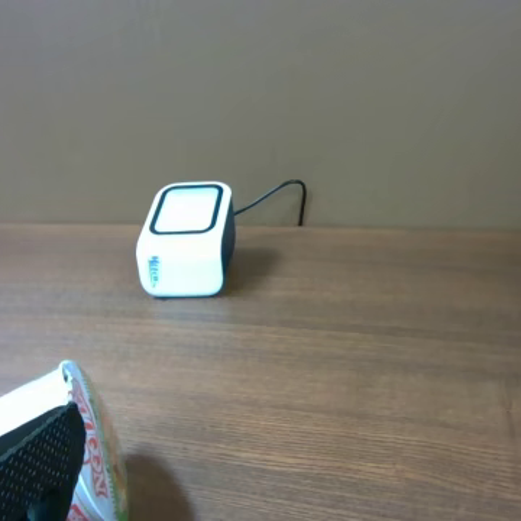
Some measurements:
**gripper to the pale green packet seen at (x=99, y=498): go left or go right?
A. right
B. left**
B

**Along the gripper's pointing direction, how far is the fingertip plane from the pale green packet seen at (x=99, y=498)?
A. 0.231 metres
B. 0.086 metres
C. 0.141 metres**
B

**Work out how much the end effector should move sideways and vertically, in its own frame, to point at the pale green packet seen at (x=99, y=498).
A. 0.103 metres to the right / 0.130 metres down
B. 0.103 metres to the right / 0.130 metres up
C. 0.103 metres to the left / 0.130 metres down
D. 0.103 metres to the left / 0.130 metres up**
C

